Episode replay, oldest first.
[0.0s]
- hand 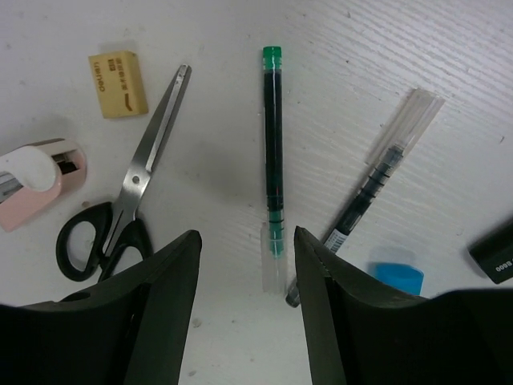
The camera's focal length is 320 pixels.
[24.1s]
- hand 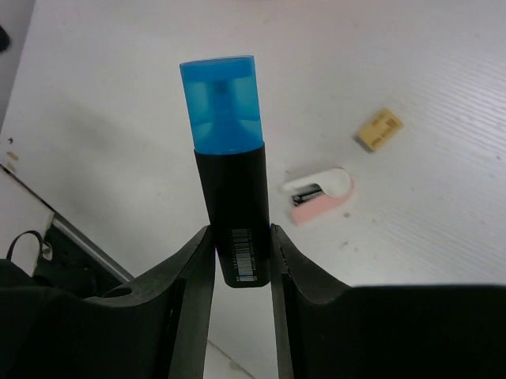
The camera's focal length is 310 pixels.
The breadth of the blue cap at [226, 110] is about 2.6 cm.
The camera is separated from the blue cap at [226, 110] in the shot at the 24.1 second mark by 11.3 cm.
